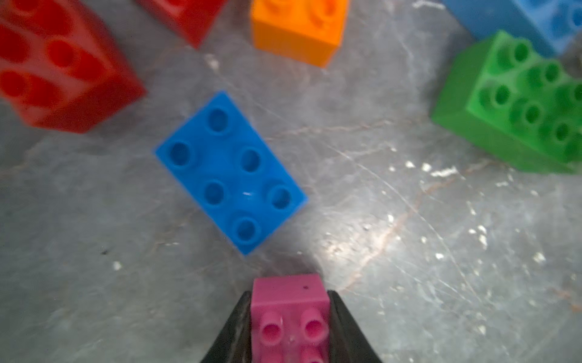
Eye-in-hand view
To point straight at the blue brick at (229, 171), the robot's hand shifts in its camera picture up.
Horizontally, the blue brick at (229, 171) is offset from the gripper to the left.
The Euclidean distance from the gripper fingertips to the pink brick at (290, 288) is 0.5 inches.
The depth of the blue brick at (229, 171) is 2.9 inches.
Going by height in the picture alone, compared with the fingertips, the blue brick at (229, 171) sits higher.
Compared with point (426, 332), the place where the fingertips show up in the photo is higher.
